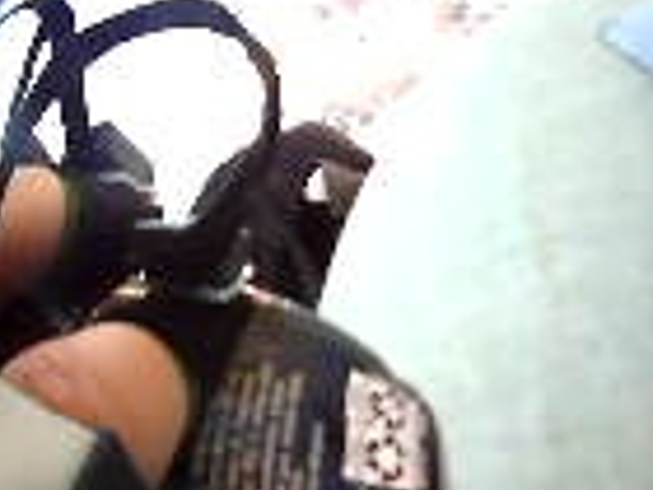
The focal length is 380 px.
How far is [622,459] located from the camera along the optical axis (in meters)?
0.091

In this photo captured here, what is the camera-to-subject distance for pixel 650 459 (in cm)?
8.2

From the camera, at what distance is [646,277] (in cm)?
11.6

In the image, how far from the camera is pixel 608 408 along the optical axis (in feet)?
0.346

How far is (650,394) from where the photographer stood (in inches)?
3.71
